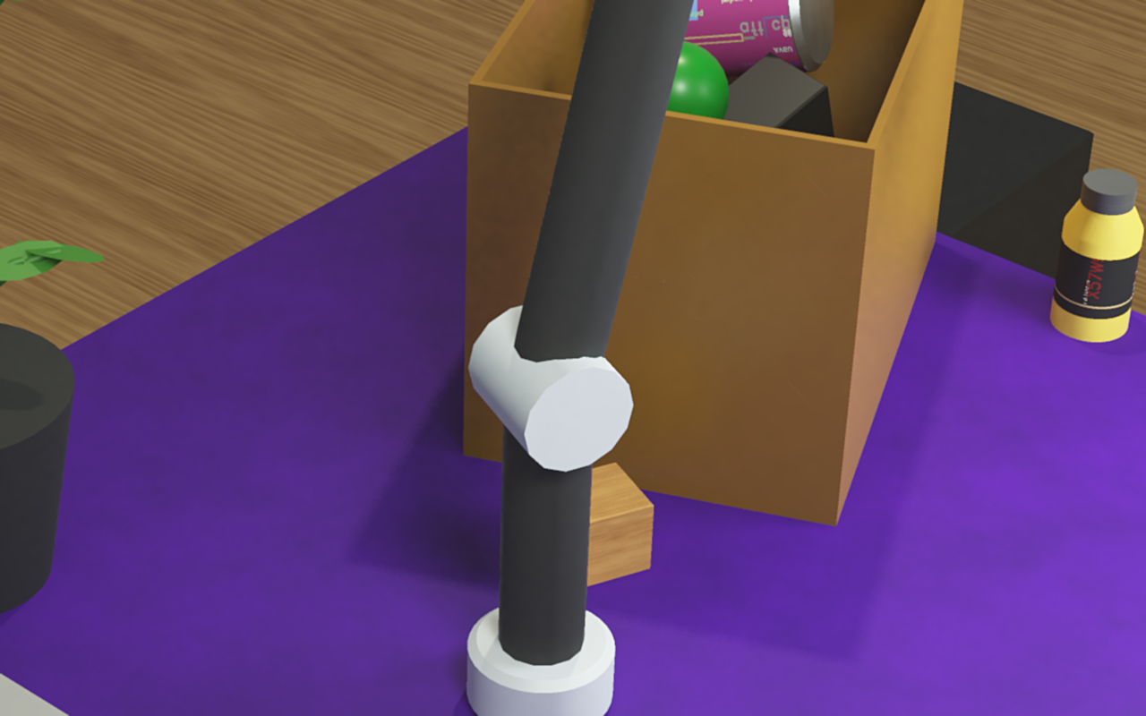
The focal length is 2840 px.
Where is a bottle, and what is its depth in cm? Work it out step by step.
Position in the image: (1098, 259)
Edge pixels: (1086, 340), (1112, 169)
Apparent size = √((1112 - 1086)² + (340 - 169)²) = 173 px
Real size ≈ 9.9 cm
Distance = focal length · real size / apparent size = 2840 · 9.9 / 173 = 162.5 cm
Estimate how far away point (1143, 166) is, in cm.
360.8
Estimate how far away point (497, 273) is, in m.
1.431
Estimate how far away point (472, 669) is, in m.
1.309
